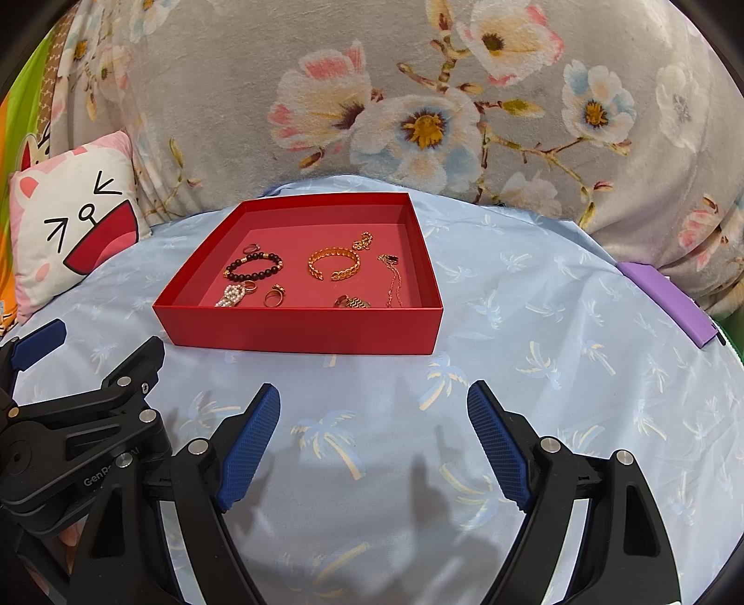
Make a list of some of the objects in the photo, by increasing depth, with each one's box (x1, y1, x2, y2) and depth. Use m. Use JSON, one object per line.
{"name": "white pearl jewelry", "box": [215, 284, 247, 307], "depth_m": 0.267}
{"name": "red box", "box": [153, 193, 443, 355], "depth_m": 0.269}
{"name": "gold ring", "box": [333, 295, 372, 308], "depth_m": 0.272}
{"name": "gold ring", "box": [308, 248, 360, 281], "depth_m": 0.300}

